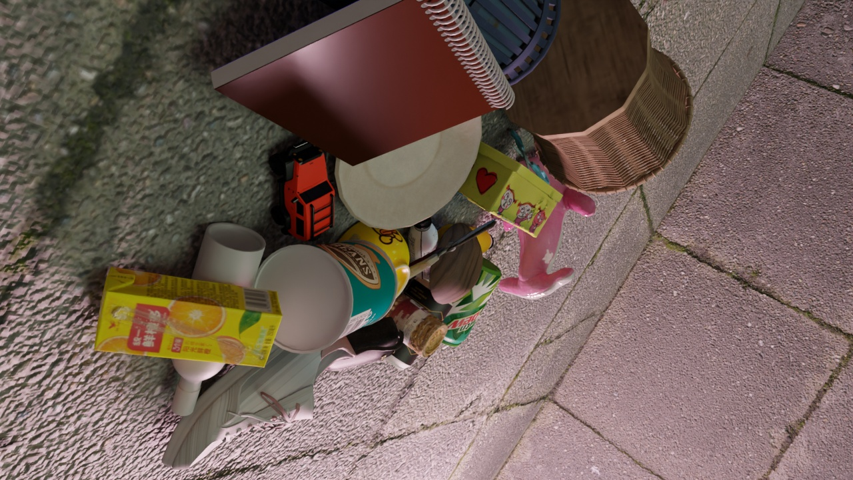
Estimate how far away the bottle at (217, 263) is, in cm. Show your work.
Endpoints: (241, 225), (178, 415)
Real size ≈ 18.5 cm
Apparent size = √((241 - 178)² + (415 - 225)²) = 200 px
Focal length ≈ 610 px
Distance from the camera = focal length · real size / apparent size = 610 · 18.5 / 200 = 56.4 cm
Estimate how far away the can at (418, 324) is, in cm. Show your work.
Endpoints: (411, 280), (411, 364)
Real size ≈ 12.6 cm
Apparent size = 364 - 280 = 84 px
Distance from the camera = focal length · real size / apparent size = 610 · 12.6 / 84 = 91.5 cm
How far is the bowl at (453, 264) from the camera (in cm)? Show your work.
Endpoints: (465, 223), (440, 303)
Real size ≈ 11.9 cm
Apparent size = √((465 - 440)² + (303 - 223)²) = 84 px
Distance from the camera = focal length · real size / apparent size = 610 · 11.9 / 84 = 86.4 cm
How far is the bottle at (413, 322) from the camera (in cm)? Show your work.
Endpoints: (390, 310), (440, 344)
Real size ≈ 8.4 cm
Apparent size = √((440 - 390)² + (344 - 310)²) = 60 px
Distance from the camera = focal length · real size / apparent size = 610 · 8.4 / 60 = 85.4 cm
